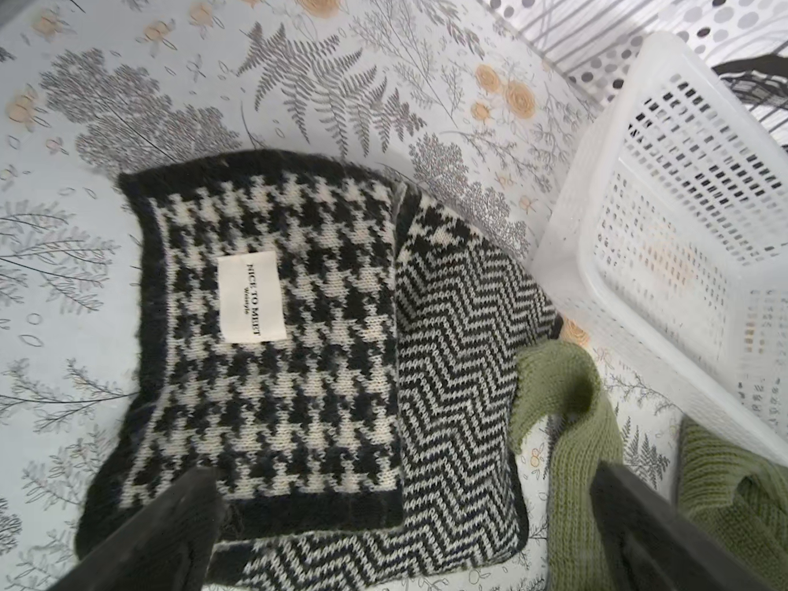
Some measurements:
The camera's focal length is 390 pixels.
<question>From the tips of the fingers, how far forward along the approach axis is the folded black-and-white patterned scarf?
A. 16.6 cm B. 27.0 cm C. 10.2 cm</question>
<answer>C. 10.2 cm</answer>
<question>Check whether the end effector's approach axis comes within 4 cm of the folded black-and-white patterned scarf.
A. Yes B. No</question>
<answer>B. No</answer>
